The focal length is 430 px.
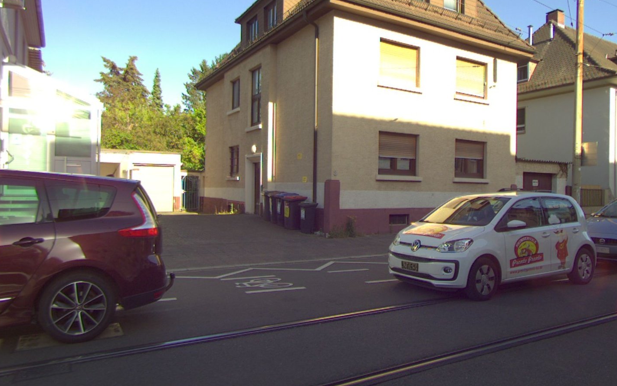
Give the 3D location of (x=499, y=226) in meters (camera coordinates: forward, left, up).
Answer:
(6.18, -2.74, -0.47)

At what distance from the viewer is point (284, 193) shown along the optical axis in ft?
44.8

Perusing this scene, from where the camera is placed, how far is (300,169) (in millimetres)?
14543

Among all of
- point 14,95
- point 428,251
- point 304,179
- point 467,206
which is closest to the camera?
point 428,251

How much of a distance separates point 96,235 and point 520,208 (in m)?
6.04

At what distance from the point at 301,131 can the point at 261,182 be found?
3040 millimetres

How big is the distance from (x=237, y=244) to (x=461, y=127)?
32.5ft

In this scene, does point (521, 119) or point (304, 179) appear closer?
point (304, 179)

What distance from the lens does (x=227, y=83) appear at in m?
19.9

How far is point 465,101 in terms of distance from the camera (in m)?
16.0

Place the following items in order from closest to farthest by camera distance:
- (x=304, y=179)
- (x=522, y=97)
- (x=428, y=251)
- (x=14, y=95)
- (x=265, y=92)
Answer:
(x=428, y=251) < (x=14, y=95) < (x=304, y=179) < (x=265, y=92) < (x=522, y=97)

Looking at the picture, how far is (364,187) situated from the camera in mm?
13705

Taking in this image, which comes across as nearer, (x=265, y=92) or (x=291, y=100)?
(x=291, y=100)

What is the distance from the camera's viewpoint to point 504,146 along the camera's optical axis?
56.9 ft

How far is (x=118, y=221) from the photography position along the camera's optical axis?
13.9ft

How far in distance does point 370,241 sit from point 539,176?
455 inches

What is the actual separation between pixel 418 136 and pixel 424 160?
0.81m

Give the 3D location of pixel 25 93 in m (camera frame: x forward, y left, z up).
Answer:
(10.83, 7.25, 2.45)

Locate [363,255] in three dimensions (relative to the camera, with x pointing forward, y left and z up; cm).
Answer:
(966, -123, -135)

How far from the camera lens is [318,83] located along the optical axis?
44.5 ft

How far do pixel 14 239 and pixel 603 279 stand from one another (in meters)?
8.06

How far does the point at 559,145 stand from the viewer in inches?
917

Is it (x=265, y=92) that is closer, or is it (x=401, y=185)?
(x=401, y=185)
